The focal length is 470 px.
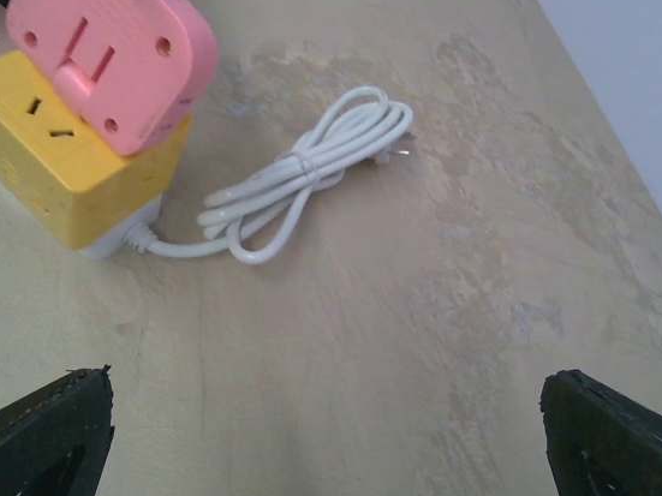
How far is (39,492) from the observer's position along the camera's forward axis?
8.1 centimetres

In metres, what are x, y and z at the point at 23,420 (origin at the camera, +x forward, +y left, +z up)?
(0.071, 0.047, -0.026)

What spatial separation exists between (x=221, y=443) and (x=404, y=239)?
0.177 metres

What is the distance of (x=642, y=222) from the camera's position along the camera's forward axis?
47.3cm

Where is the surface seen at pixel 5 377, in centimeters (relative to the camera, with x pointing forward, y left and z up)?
(20.5, 14.4, -5.7)

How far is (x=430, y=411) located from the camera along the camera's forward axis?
289mm

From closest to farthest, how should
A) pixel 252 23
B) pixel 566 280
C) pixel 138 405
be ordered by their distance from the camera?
pixel 138 405 < pixel 252 23 < pixel 566 280

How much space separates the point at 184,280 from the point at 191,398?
0.062 metres

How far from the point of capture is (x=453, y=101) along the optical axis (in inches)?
16.46

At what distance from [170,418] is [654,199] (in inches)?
20.44

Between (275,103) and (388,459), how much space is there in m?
0.240

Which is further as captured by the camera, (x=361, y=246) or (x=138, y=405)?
(x=361, y=246)

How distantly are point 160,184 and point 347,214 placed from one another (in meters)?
0.142

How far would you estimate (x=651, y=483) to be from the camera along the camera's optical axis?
2.57 inches

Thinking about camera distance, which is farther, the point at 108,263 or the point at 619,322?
the point at 619,322

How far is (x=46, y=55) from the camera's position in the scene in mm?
161

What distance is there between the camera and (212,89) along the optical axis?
0.312 m

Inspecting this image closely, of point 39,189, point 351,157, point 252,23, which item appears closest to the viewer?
point 39,189

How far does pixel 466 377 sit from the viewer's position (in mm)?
310

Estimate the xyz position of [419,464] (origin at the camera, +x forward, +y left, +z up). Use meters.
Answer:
(0.273, -0.051, -0.124)

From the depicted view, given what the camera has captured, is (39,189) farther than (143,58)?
Yes

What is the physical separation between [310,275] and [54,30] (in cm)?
18.2

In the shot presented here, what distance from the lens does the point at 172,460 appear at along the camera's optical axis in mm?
221
